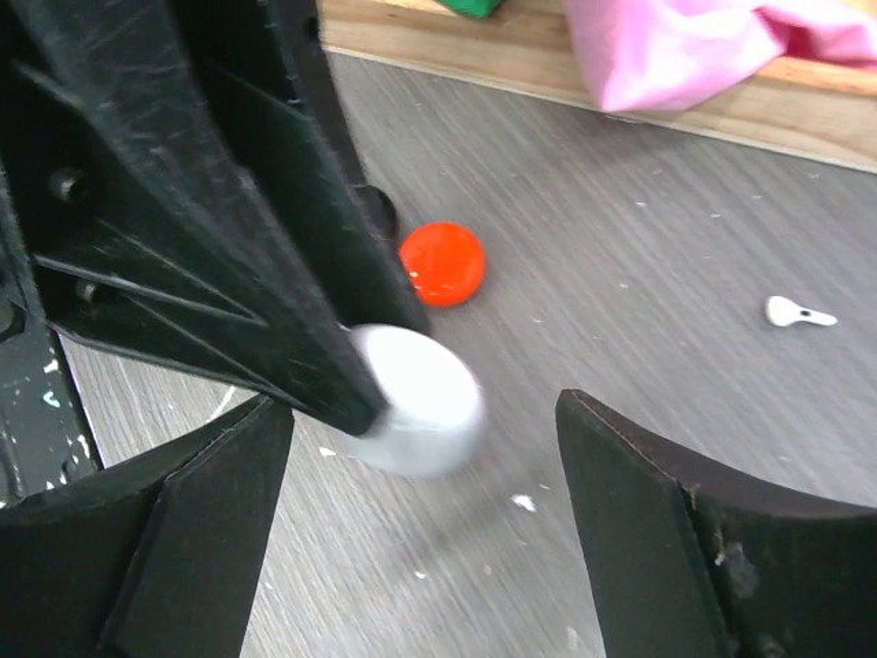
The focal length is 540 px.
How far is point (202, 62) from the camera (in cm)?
11.4
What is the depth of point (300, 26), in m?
0.109
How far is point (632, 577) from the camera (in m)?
0.095
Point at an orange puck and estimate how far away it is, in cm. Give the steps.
Position in the image: (443, 254)
Edge pixels: (429, 225), (462, 300)
Apparent size = √((462 − 429)² + (300 − 225)²) = 82 px
Actual size ≈ 4.7 cm
Distance from the camera = focal length × actual size ÷ apparent size = 540 × 4.7 ÷ 82 = 31.0 cm
